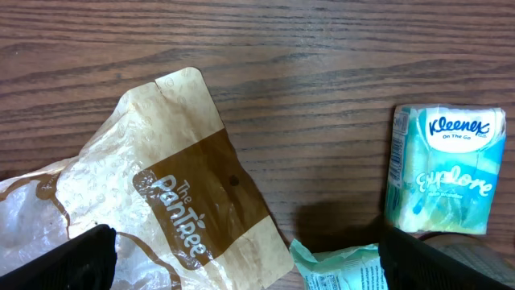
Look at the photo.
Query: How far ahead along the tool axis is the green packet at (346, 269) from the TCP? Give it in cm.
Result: 3.9
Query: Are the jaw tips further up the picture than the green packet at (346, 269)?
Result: yes
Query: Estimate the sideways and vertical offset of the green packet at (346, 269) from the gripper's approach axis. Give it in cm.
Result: right 5.5, down 6.2
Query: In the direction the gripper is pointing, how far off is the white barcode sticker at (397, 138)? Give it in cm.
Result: 7.2
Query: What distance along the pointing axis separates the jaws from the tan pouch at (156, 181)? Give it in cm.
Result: 5.3
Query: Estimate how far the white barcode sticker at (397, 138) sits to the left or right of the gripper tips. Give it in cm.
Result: right 8.6
